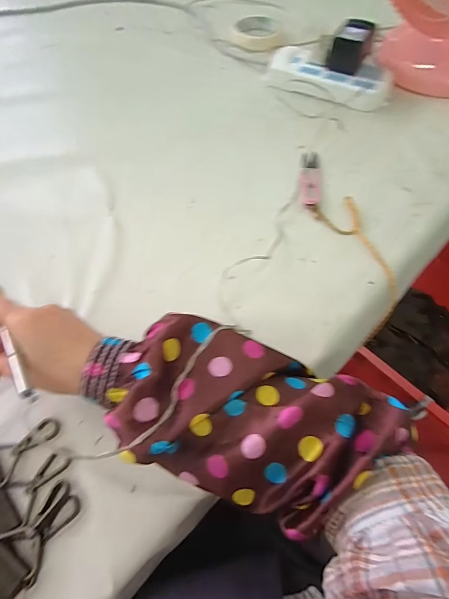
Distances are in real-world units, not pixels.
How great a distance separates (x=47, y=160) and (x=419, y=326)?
1.040 meters

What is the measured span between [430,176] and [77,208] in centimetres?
46.5

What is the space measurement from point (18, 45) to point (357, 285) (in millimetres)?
759

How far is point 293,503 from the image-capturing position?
246mm

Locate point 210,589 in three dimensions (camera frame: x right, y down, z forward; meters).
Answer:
(-0.010, 0.214, 0.242)

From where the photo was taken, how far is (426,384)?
0.873 metres

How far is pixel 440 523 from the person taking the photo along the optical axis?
19.3cm

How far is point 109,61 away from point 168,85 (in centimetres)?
14.2

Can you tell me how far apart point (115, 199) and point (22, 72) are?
38.1cm

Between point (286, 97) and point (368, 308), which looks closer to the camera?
point (368, 308)

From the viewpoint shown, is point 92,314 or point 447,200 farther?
point 447,200

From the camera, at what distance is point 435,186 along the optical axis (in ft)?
1.360

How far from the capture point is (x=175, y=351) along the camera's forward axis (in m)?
0.255

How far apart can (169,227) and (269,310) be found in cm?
16.2

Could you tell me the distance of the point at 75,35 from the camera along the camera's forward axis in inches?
25.17

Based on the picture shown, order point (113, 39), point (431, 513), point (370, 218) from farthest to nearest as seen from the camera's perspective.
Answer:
1. point (113, 39)
2. point (370, 218)
3. point (431, 513)

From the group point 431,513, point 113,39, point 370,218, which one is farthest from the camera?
point 113,39

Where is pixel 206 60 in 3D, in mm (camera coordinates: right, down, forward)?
(-32, -422, 581)

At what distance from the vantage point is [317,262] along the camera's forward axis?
1.242 feet

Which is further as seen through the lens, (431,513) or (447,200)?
(447,200)

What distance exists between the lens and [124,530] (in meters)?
0.268

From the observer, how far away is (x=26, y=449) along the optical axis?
30.0 cm

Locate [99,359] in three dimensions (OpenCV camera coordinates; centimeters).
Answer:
(-9.6, 4.6, 25.3)
